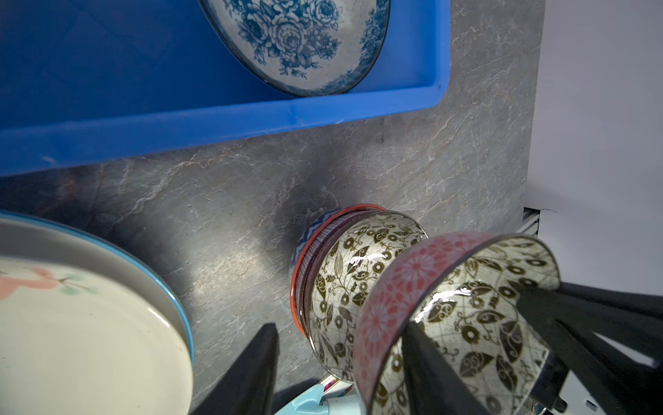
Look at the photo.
distance camera pixel (353, 248)
Answer in centimetres. -> The estimated depth of pixel (353, 248) from the camera is 15.3 cm.
Estimate how far from the lens pixel (554, 216) is. Answer in centimetres. -> The image puts pixel (554, 216) at a depth of 48.6 cm.
What's the distance from my viewpoint to pixel (445, 184)? Answer in centimetres. -> The camera's distance to pixel (445, 184) comes out to 32.6 cm.
Any idea how far pixel (445, 184) is from pixel (599, 393)? Answer in centimetres. -> The estimated distance from pixel (599, 393) to pixel (445, 184) is 24.4 cm.
Would you say pixel (104, 198) lies more than 34 cm from where the camera is? True or false? -> False
Let me know the depth of pixel (378, 378). Answer in centimetres. -> Pixel (378, 378) has a depth from the camera of 8.1 cm.
What distance is there between pixel (353, 248) and pixel (603, 314)? Answer in centimetres. -> The 3D distance between pixel (353, 248) and pixel (603, 314) comes to 12.0 cm.
